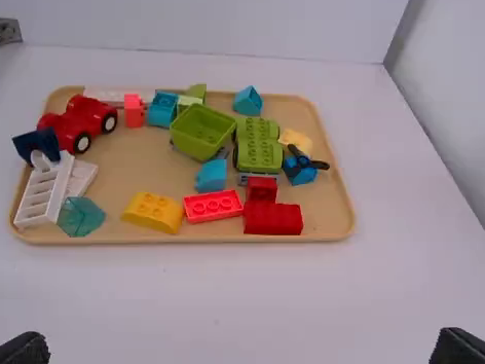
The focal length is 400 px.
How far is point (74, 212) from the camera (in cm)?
41.5
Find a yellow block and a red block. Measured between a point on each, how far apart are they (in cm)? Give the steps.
Yellow block: at (153, 211), depth: about 42.5 cm
Red block: at (265, 218), depth: about 44.1 cm
Offset in the image plane: about 11.9 cm
Depth offset = 44.1 - 42.5 = 1.6 cm
Straight-line distance = sqrt(offset in the image plane^2 + depth offset^2) = sqrt(11.9^2 + 1.6^2) = 12.0 cm
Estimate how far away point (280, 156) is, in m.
0.502
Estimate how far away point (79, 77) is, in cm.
60.0
